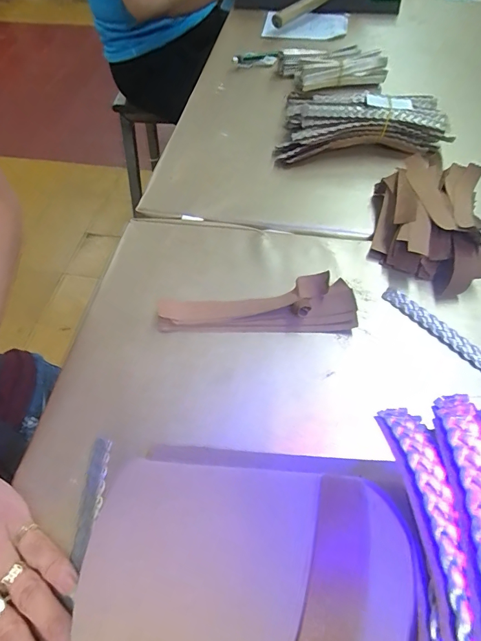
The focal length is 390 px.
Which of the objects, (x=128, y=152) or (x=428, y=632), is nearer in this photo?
(x=428, y=632)

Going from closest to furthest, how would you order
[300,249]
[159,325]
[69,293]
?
[159,325]
[300,249]
[69,293]

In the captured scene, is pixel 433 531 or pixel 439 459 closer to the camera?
pixel 433 531

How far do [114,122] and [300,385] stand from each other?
2.65 m

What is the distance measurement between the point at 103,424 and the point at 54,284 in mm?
1076

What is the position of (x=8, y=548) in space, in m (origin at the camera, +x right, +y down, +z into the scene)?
(-0.135, 0.133, 0.227)

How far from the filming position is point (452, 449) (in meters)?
0.16

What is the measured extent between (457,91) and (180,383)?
0.66 meters

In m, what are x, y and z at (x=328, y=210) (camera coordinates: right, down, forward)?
(0.091, -0.114, 0.403)

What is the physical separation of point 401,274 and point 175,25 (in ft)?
2.33

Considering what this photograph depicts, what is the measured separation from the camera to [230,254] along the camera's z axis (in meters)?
0.38

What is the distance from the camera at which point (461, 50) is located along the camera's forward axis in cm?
49.1

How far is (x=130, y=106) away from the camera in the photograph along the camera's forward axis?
0.89 meters

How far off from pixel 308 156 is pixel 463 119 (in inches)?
18.44

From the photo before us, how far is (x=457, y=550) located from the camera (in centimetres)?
13.6

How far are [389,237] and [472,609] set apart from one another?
0.30 metres

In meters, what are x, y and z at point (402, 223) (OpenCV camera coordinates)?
(0.146, -0.088, 0.351)

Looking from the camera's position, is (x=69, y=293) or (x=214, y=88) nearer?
(x=214, y=88)

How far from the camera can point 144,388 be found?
0.982 ft

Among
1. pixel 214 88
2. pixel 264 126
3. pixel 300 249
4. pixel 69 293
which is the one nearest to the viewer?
pixel 300 249

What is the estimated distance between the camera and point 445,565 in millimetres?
133

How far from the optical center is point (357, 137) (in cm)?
43.2

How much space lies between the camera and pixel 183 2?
688mm
